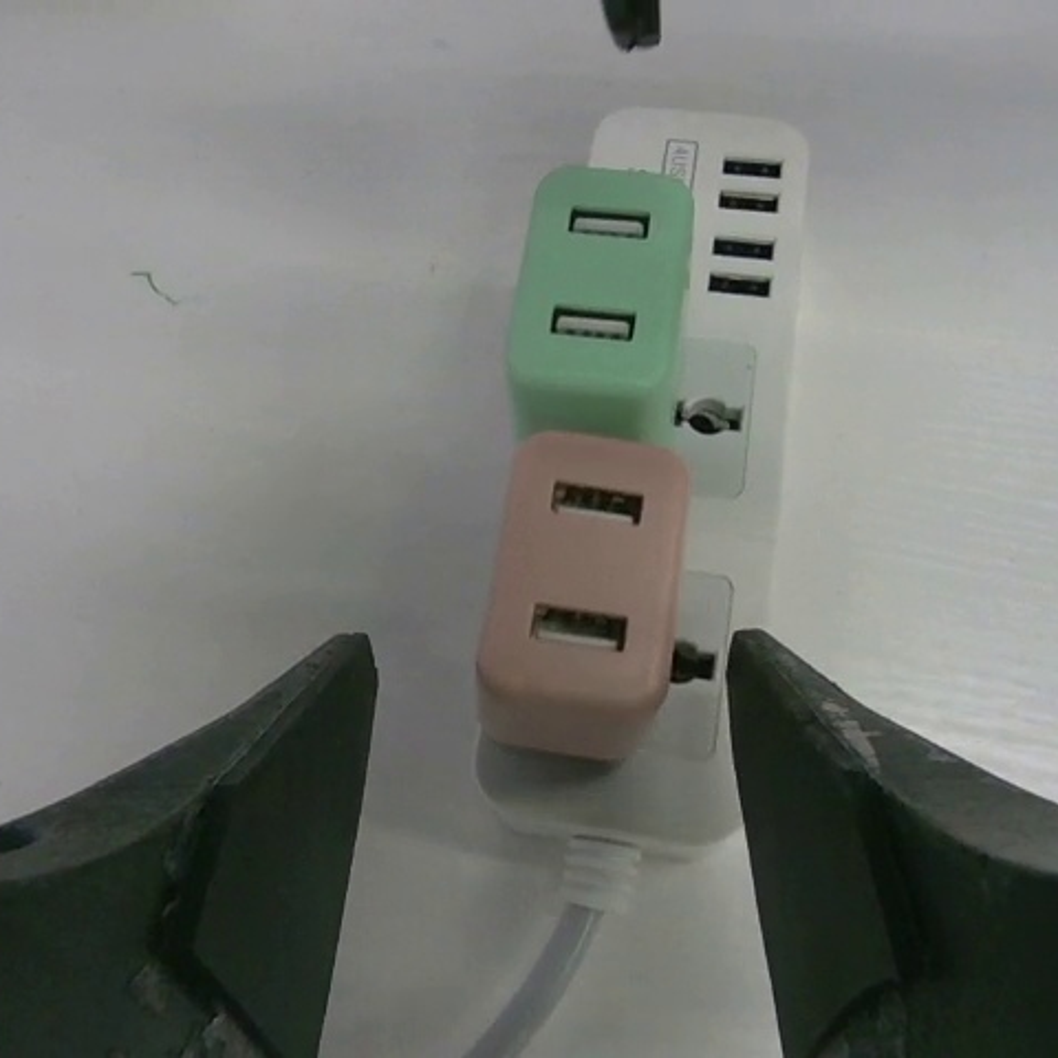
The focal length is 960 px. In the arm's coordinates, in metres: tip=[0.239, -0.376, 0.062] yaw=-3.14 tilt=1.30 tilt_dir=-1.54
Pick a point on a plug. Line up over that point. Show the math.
Plug: at (591, 549)
Where the gripper would land: (551, 651)
Offset right in the picture: about 0.009 m
Offset up in the picture: about 0.007 m
Picture right, in the arm's axes = (cos(yaw), sin(yaw)) = (cos(-3.14), sin(-3.14)) = (-1.000, -0.002)
Picture up, in the arm's axes = (-sin(yaw), cos(yaw)) = (0.002, -1.000)
Move = offset right * picture right + offset up * picture up = 0.009 * (-1.000, -0.002) + 0.007 * (0.002, -1.000) = (-0.009, -0.007) m
Target = tip + move = (0.239, -0.376) + (-0.009, -0.007) = (0.230, -0.383) m
Distance to move = sqrt((-0.009)^2 + (-0.007)^2) = 0.011 m
Lined up before moving (within 0.02 m)? 0.011 < 0.02, so yes
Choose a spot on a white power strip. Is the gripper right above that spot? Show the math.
White power strip: at (655, 803)
Where the gripper would land: (551, 651)
Offset right in the picture: about 0.015 m
Offset up in the picture: about -0.020 m
Picture right, in the arm's axes = (cos(yaw), sin(yaw)) = (cos(-3.14), sin(-3.14)) = (-1.000, -0.002)
Picture up, in the arm's axes = (-sin(yaw), cos(yaw)) = (0.002, -1.000)
Move = offset right * picture right + offset up * picture up = 0.015 * (-1.000, -0.002) + (-0.020) * (0.002, -1.000) = (-0.015, 0.020) m
Target = tip + move = (0.239, -0.376) + (-0.015, 0.020) = (0.224, -0.356) m
Distance to move = sqrt((-0.015)^2 + 0.020^2) = 0.025 m
Lined up (within 0.02 m)? 0.025 >= 0.02, so no
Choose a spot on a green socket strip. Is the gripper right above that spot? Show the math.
Green socket strip: at (598, 314)
Where the gripper would land: (551, 651)
Offset right in the picture: about 0.010 m
Offset up in the picture: about 0.045 m
Picture right, in the arm's axes = (cos(yaw), sin(yaw)) = (cos(-3.14), sin(-3.14)) = (-1.000, -0.002)
Picture up, in the arm's axes = (-sin(yaw), cos(yaw)) = (0.002, -1.000)
Move = offset right * picture right + offset up * picture up = 0.010 * (-1.000, -0.002) + 0.045 * (0.002, -1.000) = (-0.010, -0.045) m
Target = tip + move = (0.239, -0.376) + (-0.010, -0.045) = (0.229, -0.421) m
Distance to move = sqrt((-0.010)^2 + (-0.045)^2) = 0.046 m
Lined up (within 0.02 m)? 0.046 >= 0.02, so no
